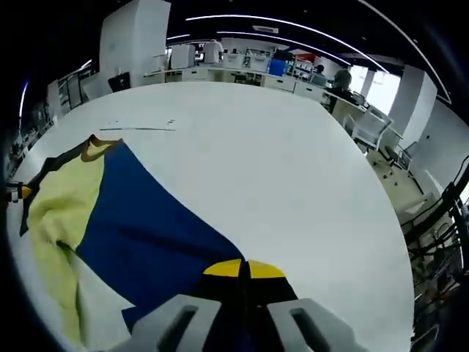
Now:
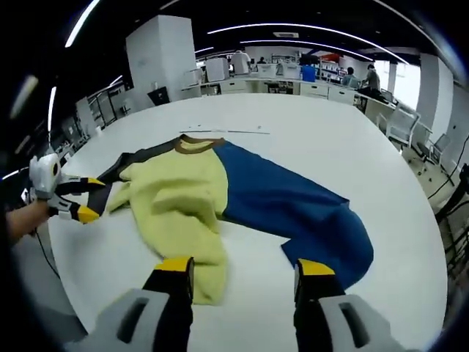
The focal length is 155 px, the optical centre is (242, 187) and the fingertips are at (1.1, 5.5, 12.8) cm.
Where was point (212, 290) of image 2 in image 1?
out of view
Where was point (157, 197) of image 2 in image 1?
[41, 221]
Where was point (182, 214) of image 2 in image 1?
[52, 245]
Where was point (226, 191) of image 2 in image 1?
[88, 219]
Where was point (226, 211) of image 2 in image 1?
[78, 248]
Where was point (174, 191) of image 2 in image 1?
[51, 214]
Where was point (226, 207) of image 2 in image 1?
[80, 243]
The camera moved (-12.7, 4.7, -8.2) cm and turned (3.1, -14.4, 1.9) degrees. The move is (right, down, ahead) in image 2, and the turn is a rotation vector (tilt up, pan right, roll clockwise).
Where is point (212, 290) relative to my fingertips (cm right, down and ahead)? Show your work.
Match in image 1: out of view, so can't triangulate
Depth by eye ~ 13.5 cm
Right of the camera ~ -3.1 cm
Down from the camera ~ 10.9 cm
Offset = (right, down, depth) - fingertips = (-3.1, 10.9, 13.5) - (1.1, 5.5, 12.8) = (-4.2, 5.4, 0.7) cm
Between the fingers? no
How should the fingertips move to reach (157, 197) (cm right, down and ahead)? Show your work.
Match in image 1: (41, 221)
Lens distortion: too large to triangulate
Depth by eye ~ 20.1 cm
Right of the camera ~ -12.3 cm
Down from the camera ~ 1.4 cm
Offset = (right, down, depth) - fingertips = (-12.3, 1.4, 20.1) - (1.1, 5.5, 12.8) = (-13.4, -4.1, 7.3) cm
Between the fingers? no
